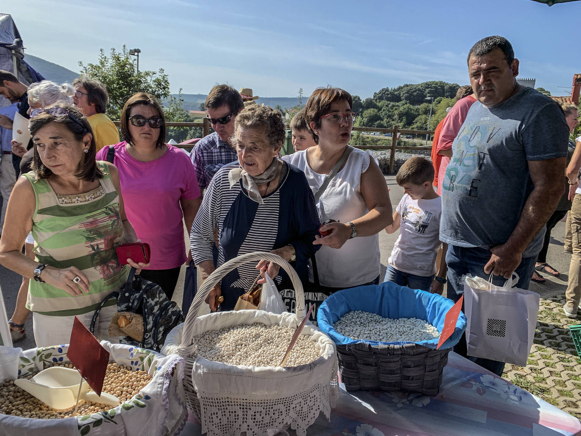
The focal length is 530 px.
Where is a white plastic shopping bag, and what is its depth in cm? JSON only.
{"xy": [500, 320], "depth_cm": 183.3}
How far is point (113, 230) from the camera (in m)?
1.869
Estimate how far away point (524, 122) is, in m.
1.901
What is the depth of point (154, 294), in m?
1.782
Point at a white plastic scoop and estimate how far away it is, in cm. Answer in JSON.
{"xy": [63, 388], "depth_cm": 125.9}
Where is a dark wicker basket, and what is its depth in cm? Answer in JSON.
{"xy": [392, 367], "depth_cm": 146.8}
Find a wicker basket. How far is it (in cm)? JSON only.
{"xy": [389, 355], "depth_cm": 145.1}
